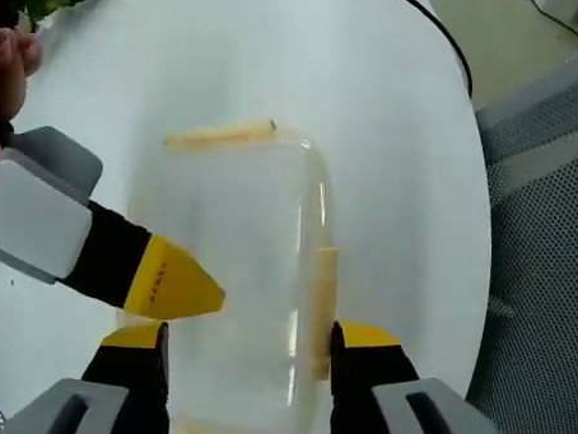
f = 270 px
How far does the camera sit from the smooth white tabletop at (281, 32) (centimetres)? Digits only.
21.7
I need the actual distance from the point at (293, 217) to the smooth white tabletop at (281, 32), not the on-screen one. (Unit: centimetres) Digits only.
17.8
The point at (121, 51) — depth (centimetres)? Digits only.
25.6
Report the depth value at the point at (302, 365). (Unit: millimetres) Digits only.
180
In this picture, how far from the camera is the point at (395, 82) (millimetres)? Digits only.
194
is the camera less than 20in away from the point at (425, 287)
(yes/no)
Yes
